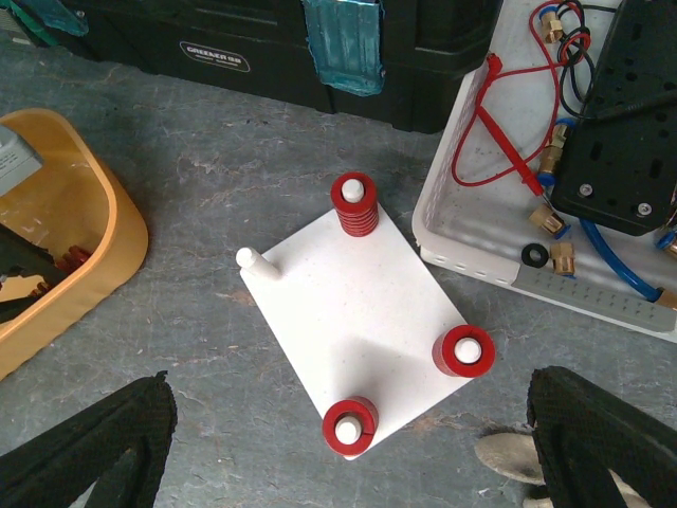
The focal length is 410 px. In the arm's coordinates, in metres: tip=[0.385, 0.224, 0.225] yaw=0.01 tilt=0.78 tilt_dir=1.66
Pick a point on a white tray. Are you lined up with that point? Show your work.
White tray: at (473, 232)
Going straight down, the gripper lands at: (368, 388)
Offset right in the picture: about 0.083 m
Offset up in the picture: about 0.113 m
Picture right, in the arm's axes = (cos(yaw), sin(yaw)) = (cos(0.01), sin(0.01)) = (1.000, 0.010)
Picture up, in the arm's axes = (-sin(yaw), cos(yaw)) = (-0.010, 1.000)
Move = offset right * picture right + offset up * picture up = 0.083 * (1.000, 0.010) + 0.113 * (-0.010, 1.000) = (0.082, 0.114) m
New position = tip + move = (0.385, 0.224) + (0.082, 0.114) = (0.467, 0.338) m
Length of the move = sqrt(0.082^2 + 0.114^2) = 0.140 m
Lined up (within 0.02 m)? 0.140 >= 0.02, so no
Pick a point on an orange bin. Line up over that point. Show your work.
Orange bin: at (71, 203)
Going straight down, the gripper lands at: (368, 388)
Offset right in the picture: about -0.261 m
Offset up in the picture: about 0.158 m
Picture right, in the arm's axes = (cos(yaw), sin(yaw)) = (cos(0.01), sin(0.01)) = (1.000, 0.010)
Picture up, in the arm's axes = (-sin(yaw), cos(yaw)) = (-0.010, 1.000)
Move = offset right * picture right + offset up * picture up = -0.261 * (1.000, 0.010) + 0.158 * (-0.010, 1.000) = (-0.263, 0.155) m
New position = tip + move = (0.385, 0.224) + (-0.263, 0.155) = (0.122, 0.379) m
Length of the move = sqrt((-0.263)^2 + 0.155^2) = 0.305 m
Lined up before the move (within 0.02 m)? 0.305 >= 0.02, so no
